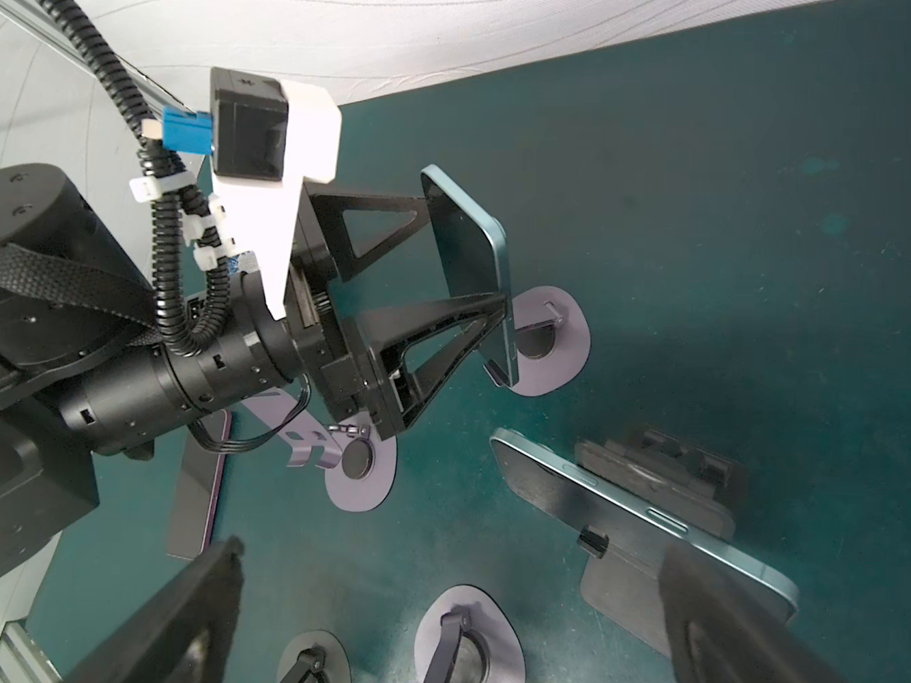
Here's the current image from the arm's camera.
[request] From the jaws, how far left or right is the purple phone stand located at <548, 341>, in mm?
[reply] right by 83
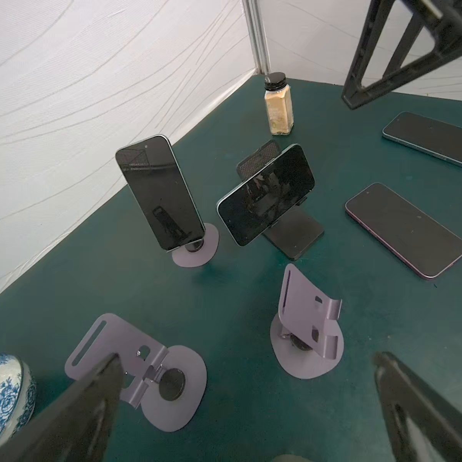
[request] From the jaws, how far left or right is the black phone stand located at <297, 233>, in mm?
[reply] right by 80
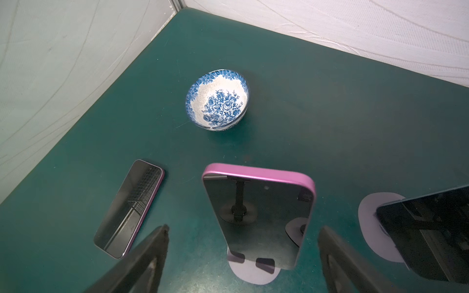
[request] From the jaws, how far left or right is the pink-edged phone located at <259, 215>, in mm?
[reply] right by 13
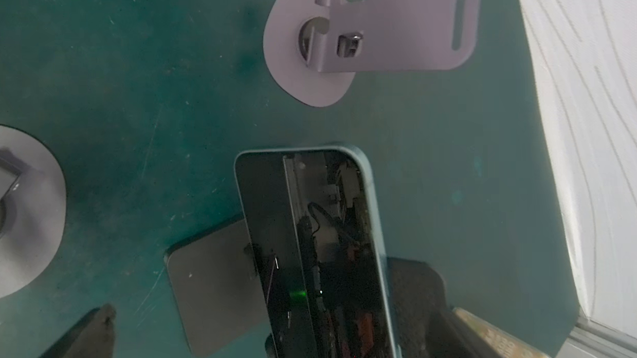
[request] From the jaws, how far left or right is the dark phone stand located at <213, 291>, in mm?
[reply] left by 34
